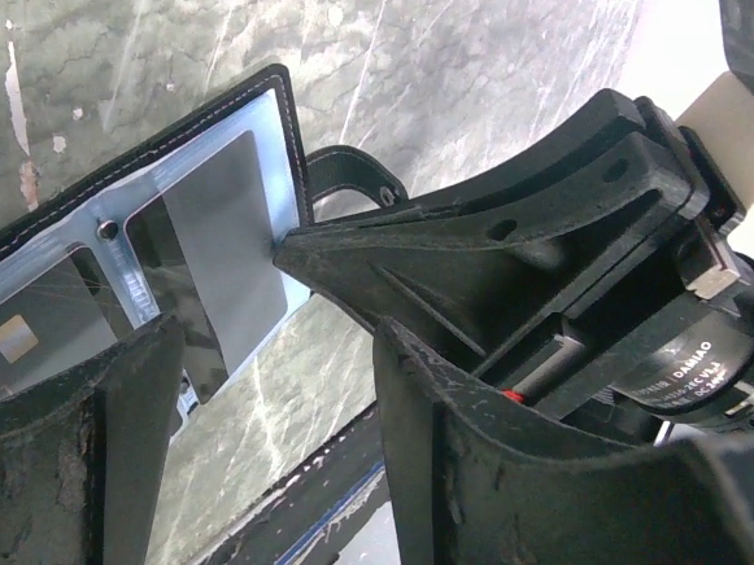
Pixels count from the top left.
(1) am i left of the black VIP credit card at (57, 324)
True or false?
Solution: false
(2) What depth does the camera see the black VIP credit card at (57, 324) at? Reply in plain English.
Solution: Its depth is about 144 millimeters.
